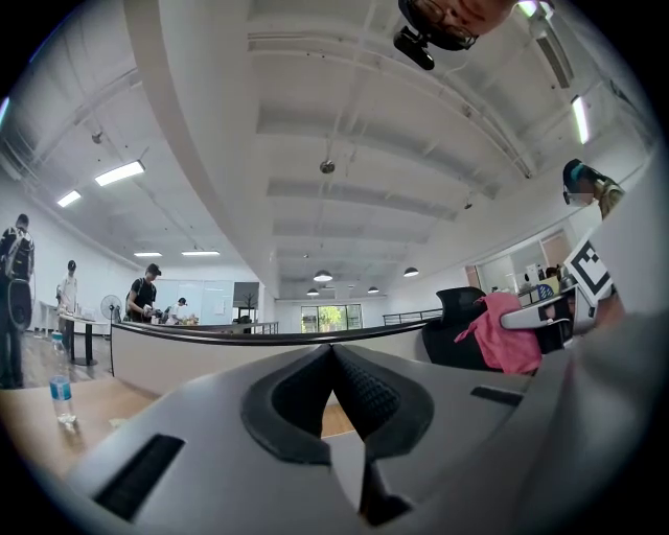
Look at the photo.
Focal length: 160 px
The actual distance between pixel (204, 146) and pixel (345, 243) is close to 441 centimetres.
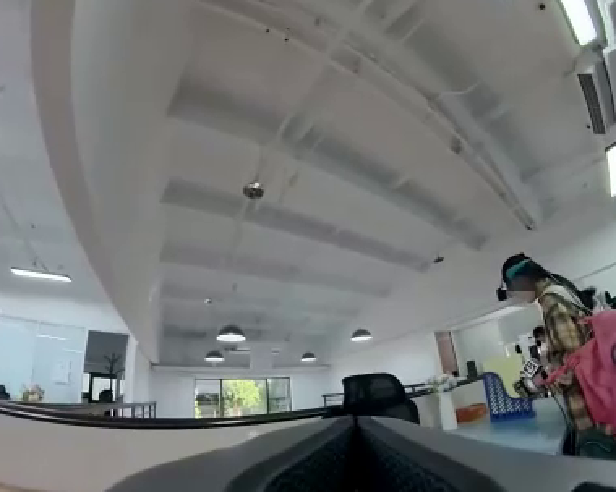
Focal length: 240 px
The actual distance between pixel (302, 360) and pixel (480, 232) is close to 495 centimetres.
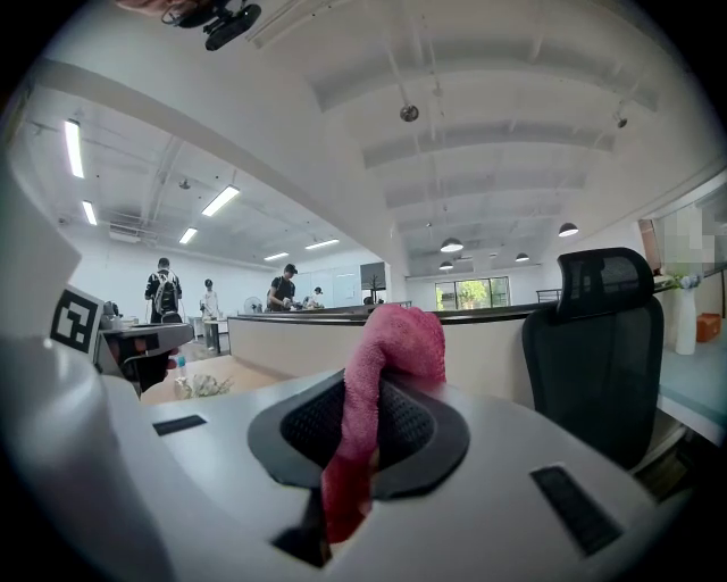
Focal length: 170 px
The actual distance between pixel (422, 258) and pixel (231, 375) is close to 591 centimetres.
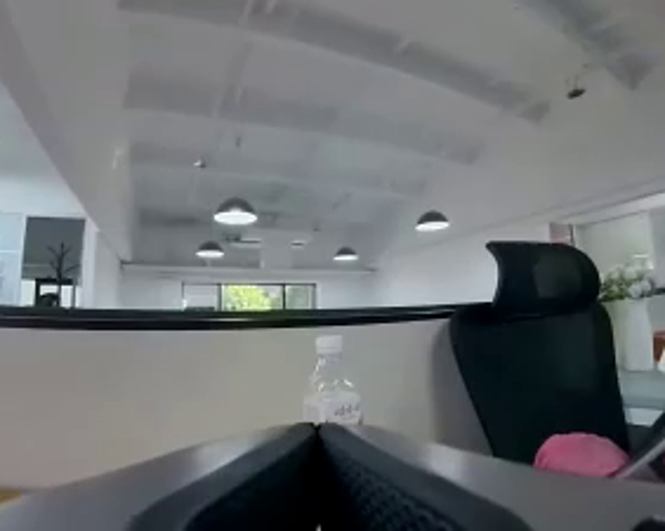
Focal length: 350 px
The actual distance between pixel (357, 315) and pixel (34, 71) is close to 197 centimetres.
